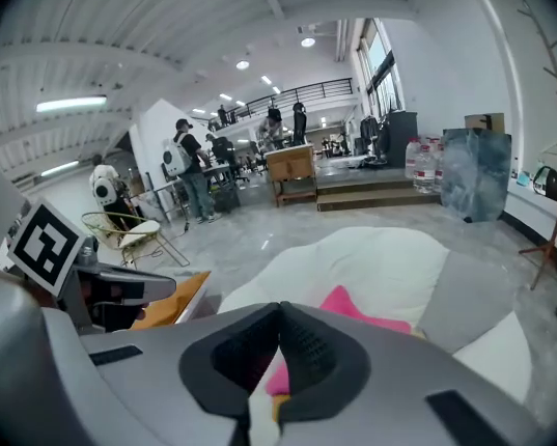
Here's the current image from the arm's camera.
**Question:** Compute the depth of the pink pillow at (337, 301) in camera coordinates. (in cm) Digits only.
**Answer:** 41.6

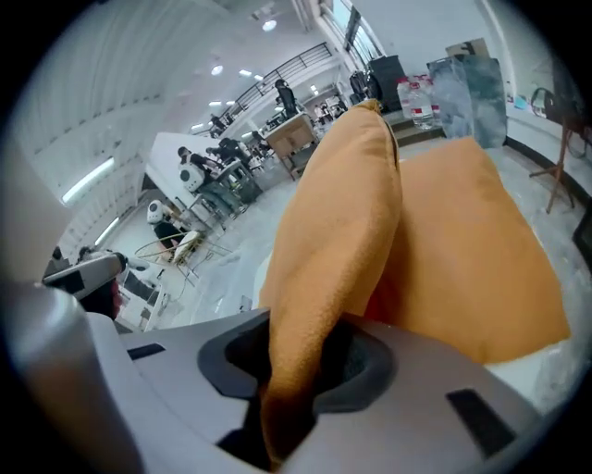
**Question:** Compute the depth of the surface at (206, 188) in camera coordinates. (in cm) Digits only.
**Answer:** 207.1

